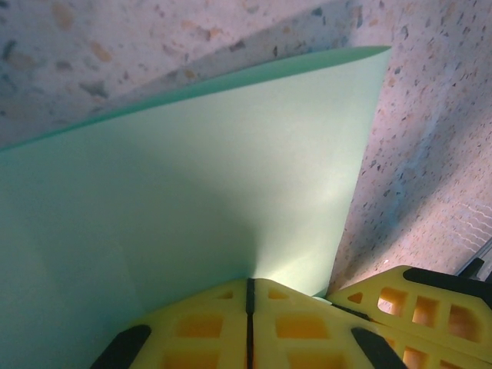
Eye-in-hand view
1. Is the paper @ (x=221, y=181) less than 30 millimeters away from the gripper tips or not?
no
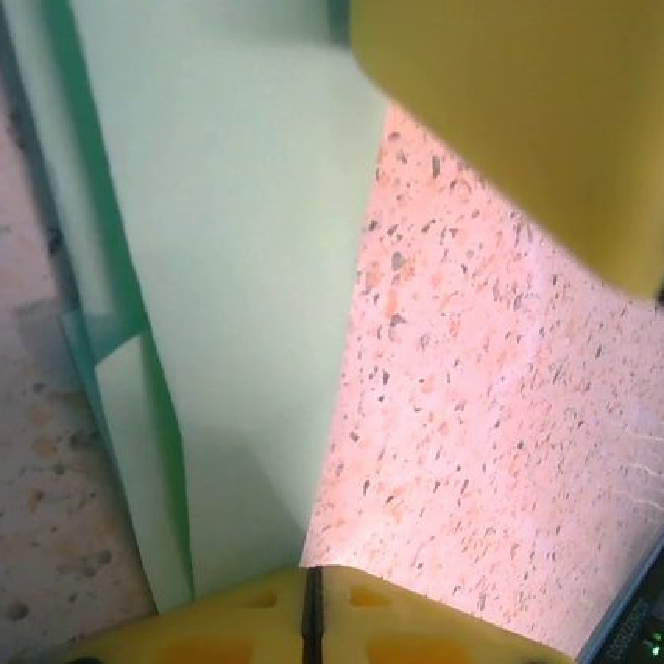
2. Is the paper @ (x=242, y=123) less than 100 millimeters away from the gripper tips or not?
yes
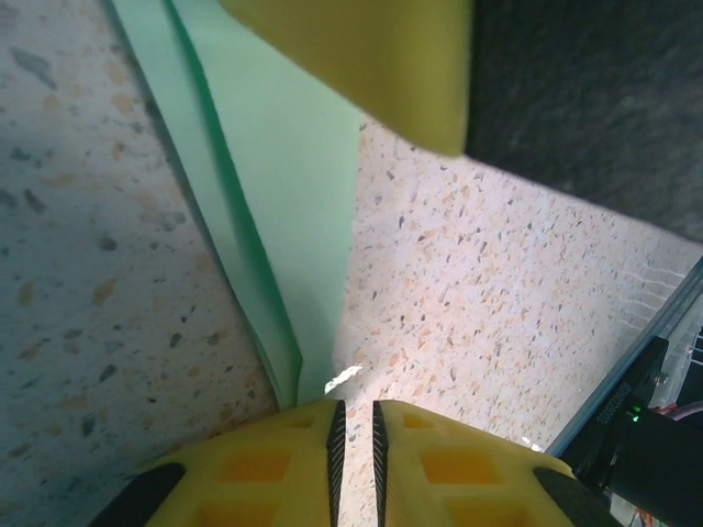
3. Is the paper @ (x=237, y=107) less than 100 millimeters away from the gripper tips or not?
yes
